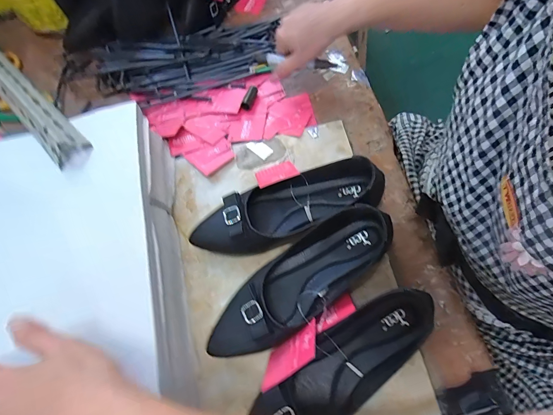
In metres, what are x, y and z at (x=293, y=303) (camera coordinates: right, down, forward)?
(0.023, 0.117, 0.381)

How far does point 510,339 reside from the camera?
0.372m

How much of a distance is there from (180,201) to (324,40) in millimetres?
304

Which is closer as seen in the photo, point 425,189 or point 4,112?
point 425,189

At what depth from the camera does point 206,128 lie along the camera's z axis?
535 millimetres

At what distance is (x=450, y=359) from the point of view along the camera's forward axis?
33.8cm

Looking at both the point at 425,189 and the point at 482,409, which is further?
the point at 425,189

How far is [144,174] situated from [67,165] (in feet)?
0.292

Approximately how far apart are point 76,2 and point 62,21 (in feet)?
0.170

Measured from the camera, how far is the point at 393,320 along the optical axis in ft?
1.129

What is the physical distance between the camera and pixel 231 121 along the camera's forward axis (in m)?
0.533

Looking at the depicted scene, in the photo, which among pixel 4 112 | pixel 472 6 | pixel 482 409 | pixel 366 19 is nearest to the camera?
pixel 482 409

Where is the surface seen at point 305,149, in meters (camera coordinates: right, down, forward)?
(0.047, -0.085, 0.483)

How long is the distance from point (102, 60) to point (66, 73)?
0.102 m

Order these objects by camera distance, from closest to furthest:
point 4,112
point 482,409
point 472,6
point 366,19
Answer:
point 482,409 → point 472,6 → point 366,19 → point 4,112

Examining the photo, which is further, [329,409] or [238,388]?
[238,388]

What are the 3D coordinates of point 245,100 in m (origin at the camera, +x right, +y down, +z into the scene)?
(-0.046, -0.169, 0.535)

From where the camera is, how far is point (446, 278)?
37.4cm

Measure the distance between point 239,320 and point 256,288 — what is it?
40mm

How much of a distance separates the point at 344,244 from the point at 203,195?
0.702ft

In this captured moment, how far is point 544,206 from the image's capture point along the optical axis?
170 millimetres

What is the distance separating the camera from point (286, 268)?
401 millimetres

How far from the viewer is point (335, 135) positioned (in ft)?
1.591
